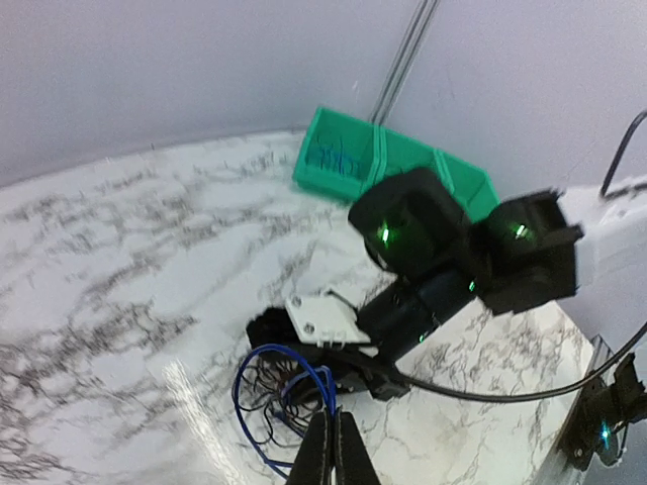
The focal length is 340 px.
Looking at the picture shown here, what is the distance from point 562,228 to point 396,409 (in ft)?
0.804

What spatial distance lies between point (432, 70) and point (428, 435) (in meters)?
0.716

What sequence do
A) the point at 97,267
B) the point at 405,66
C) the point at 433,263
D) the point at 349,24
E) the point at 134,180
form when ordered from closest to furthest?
the point at 433,263, the point at 97,267, the point at 134,180, the point at 349,24, the point at 405,66

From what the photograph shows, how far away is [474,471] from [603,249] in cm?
27.2

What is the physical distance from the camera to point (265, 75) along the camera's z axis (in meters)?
0.554

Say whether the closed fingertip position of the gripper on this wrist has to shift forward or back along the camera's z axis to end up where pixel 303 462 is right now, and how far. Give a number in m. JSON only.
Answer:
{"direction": "back", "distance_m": 0.028}

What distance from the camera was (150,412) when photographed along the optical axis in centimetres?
25.5

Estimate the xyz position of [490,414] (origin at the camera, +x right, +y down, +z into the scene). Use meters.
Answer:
(0.198, 0.204, 0.355)

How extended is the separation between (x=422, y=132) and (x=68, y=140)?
0.724 meters

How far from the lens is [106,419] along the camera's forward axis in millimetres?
235

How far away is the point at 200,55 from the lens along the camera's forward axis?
451 millimetres

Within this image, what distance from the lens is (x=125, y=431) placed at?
23.5cm

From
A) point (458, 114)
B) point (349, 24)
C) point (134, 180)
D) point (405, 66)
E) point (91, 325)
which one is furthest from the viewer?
point (405, 66)

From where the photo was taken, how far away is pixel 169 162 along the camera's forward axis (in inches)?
19.11

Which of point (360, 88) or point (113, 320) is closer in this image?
point (113, 320)

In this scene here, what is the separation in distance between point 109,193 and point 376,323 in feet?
1.307

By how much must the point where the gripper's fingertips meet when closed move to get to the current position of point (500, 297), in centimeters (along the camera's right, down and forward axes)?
(11.9, -1.9, 12.5)

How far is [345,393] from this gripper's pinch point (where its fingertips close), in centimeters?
22.6

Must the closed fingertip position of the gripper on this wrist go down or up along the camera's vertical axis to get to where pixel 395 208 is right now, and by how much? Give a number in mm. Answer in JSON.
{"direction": "up", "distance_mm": 80}

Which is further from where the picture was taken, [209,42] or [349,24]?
[349,24]

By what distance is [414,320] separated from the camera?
0.255 m

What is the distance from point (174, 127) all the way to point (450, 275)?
1.660 feet

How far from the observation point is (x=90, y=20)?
0.991 feet

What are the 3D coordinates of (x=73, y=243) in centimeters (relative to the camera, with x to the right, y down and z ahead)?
(-31.4, -0.8, 33.7)

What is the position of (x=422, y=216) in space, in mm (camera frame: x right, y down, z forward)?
(62, -22, 223)

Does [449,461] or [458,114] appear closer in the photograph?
[449,461]

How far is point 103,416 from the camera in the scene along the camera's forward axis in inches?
9.25
